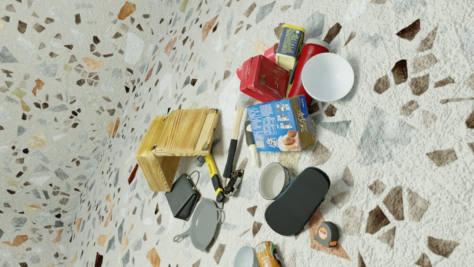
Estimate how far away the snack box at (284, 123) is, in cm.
106.0
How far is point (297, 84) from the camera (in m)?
1.031
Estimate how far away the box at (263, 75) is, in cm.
118.6
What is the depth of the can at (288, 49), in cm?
114.9
